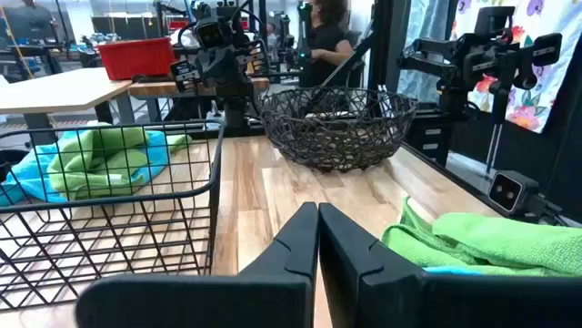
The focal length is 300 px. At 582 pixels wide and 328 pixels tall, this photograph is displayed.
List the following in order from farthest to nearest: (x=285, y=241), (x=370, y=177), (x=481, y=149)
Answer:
(x=481, y=149)
(x=370, y=177)
(x=285, y=241)

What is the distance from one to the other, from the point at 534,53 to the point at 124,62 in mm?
2080

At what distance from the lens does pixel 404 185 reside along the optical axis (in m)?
0.491

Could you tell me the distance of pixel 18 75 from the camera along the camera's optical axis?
14.356 feet

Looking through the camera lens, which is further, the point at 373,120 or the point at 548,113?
the point at 548,113

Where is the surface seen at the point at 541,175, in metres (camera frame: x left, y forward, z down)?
(-1.658, 1.943, 0.059)

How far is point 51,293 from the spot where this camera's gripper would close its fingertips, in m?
0.337

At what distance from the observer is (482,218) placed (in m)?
0.301

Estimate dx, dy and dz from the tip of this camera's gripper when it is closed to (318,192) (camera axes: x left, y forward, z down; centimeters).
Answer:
(-3.2, 36.7, 2.3)

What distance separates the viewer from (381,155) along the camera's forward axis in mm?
532

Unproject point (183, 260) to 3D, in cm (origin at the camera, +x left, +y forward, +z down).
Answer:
(12.7, 33.9, 10.8)

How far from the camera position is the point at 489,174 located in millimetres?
2430

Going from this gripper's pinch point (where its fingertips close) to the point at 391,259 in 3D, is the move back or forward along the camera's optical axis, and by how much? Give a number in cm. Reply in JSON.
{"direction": "back", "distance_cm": 4.4}

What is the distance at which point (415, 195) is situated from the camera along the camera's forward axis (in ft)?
1.506

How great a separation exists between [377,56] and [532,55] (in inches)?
12.20

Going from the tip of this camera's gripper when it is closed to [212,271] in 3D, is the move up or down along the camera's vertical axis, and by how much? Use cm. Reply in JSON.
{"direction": "down", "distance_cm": 9.8}

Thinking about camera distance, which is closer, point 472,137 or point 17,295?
point 17,295

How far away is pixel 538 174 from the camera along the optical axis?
77.10 inches

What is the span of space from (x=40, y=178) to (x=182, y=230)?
0.266 meters

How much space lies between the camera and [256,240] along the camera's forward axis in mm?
376

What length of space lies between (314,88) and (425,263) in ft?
1.859

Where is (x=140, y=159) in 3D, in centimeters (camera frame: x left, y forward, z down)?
(28.3, 54.4, -1.2)

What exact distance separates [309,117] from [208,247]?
46.6 cm

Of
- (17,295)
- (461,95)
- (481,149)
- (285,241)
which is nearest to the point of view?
(285,241)

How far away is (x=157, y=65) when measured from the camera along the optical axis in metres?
1.922

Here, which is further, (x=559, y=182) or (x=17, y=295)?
(x=559, y=182)

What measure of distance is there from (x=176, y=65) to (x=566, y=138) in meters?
2.210
